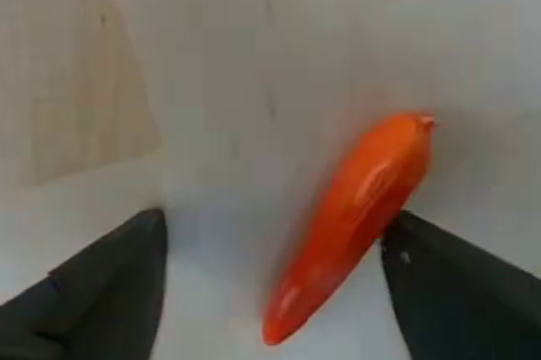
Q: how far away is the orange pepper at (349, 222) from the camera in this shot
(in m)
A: 0.099
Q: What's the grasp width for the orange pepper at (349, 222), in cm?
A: 1.3
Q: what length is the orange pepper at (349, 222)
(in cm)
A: 5.6
